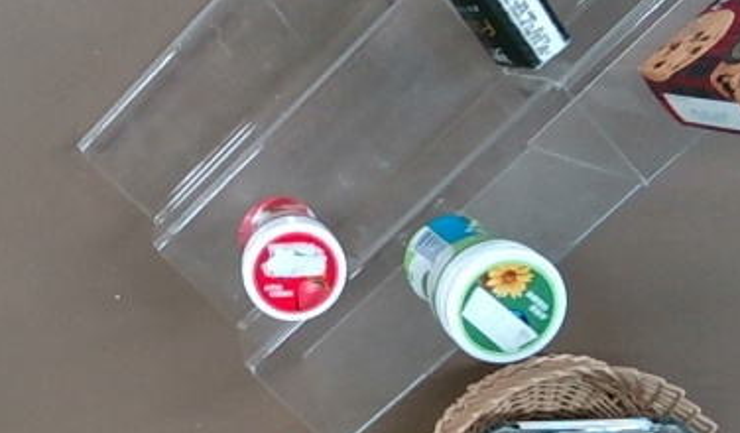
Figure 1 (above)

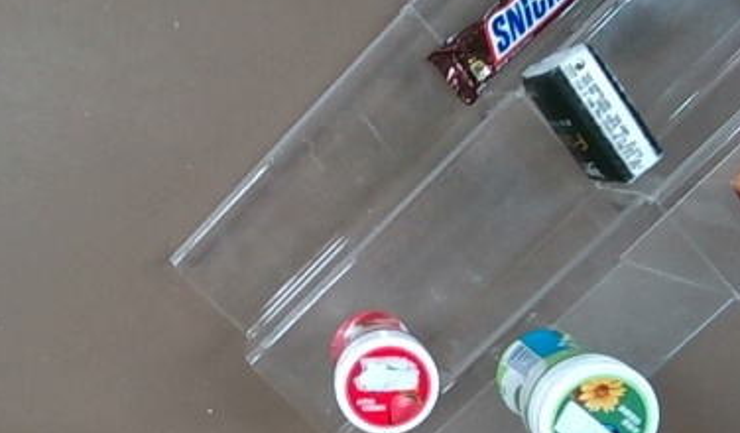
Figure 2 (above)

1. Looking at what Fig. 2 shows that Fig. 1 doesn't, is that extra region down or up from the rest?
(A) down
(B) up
B
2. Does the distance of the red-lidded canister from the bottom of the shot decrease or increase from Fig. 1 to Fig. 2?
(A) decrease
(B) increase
A
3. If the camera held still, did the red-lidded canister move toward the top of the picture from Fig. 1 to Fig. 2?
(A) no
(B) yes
A
